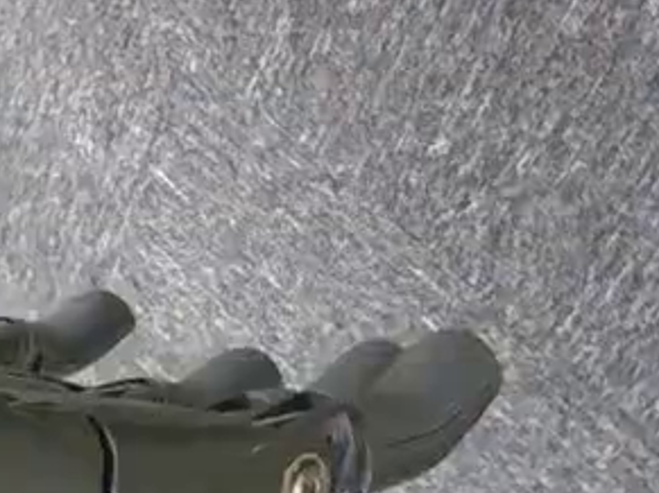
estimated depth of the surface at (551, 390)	65.2 cm
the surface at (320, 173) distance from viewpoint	70.8 cm
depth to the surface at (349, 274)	72.0 cm
